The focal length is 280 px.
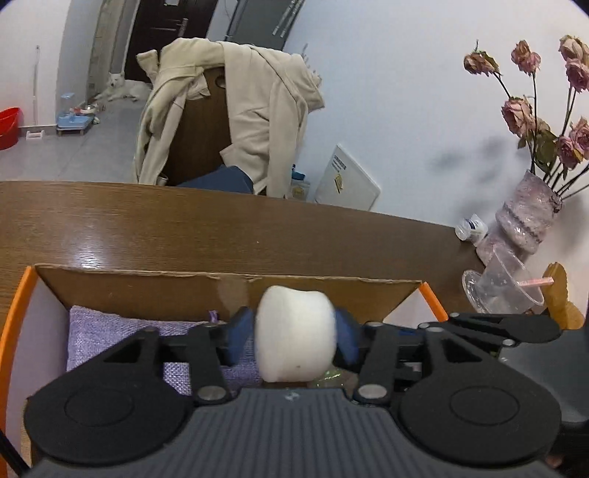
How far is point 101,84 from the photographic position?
2.383 metres

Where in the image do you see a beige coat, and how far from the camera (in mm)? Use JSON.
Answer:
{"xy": [236, 110], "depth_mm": 730}

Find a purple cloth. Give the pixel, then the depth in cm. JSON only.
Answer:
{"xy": [122, 331], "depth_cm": 14.4}

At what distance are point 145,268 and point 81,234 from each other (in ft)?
0.297

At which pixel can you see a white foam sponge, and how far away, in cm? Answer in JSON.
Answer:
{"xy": [296, 333], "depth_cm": 12.7}

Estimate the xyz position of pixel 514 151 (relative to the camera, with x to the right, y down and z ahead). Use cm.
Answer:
(58.1, -24.8, 51.9)

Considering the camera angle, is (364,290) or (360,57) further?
(360,57)

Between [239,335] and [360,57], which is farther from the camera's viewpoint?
[360,57]

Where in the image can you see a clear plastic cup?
(504, 287)

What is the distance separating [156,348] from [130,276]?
90 mm

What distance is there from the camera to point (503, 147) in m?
0.550

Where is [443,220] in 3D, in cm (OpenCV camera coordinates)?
(46.0, -7.5, 75.4)

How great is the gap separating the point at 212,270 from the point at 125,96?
3.582 m

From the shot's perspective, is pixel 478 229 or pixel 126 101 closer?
pixel 478 229

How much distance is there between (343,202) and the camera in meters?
1.229

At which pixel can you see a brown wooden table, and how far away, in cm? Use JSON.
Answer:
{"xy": [221, 228], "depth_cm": 31.3}

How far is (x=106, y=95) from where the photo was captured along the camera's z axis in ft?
7.825

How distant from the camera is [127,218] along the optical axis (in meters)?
0.270

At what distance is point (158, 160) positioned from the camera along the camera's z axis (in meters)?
0.711

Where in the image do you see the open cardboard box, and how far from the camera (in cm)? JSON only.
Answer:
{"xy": [147, 283], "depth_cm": 15.8}

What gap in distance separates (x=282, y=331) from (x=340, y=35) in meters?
1.765

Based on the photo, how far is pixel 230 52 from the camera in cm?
63.8

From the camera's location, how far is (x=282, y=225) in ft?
1.175
